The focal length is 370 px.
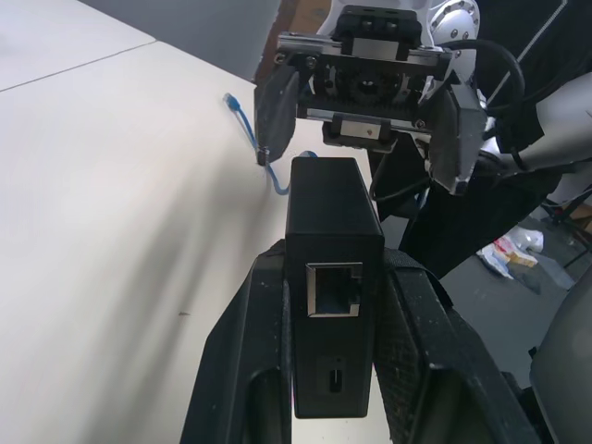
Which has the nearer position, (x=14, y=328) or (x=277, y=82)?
(x=277, y=82)

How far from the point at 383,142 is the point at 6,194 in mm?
230

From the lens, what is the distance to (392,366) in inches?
2.82

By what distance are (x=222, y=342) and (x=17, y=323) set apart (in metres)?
0.165

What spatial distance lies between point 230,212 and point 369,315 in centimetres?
24.1

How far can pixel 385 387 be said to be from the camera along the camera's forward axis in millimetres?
78

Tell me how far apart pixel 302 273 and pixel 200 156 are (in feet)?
0.986

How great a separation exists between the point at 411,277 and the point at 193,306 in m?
0.176

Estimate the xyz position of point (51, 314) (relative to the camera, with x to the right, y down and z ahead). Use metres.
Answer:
(-0.124, 0.046, 0.183)

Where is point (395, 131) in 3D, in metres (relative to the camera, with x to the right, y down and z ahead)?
(0.046, -0.043, 0.169)

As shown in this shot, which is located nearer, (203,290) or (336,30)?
(336,30)

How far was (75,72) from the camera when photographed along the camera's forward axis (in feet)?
1.234

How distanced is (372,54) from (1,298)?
0.211 m

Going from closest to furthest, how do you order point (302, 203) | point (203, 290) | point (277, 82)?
point (302, 203), point (277, 82), point (203, 290)

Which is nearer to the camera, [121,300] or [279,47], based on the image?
[279,47]

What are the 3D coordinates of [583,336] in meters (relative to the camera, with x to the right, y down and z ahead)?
(0.209, 0.082, 0.262)

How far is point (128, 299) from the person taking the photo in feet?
0.681

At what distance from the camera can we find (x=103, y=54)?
439 mm

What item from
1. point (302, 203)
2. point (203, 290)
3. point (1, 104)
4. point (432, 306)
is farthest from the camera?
point (1, 104)

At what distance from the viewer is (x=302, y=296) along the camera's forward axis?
0.079 m

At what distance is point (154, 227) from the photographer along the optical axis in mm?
259

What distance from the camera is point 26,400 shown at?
0.152 m

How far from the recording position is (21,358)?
163mm
